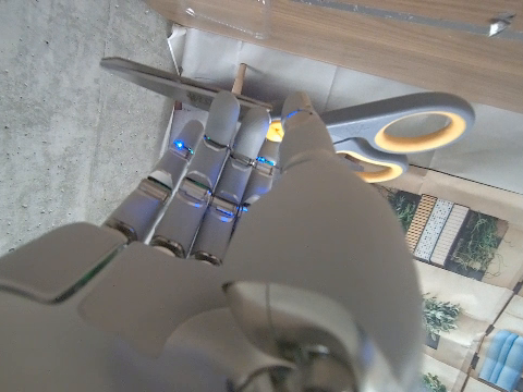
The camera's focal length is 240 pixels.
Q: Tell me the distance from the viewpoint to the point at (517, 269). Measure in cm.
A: Maybe 54.2 centimetres.
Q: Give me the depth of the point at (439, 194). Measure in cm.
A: The depth is 53.7 centimetres.
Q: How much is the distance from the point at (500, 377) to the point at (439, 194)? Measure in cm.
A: That's roughly 40.8 centimetres.
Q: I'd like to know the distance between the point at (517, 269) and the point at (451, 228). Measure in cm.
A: Roughly 14.6 centimetres in a straight line.
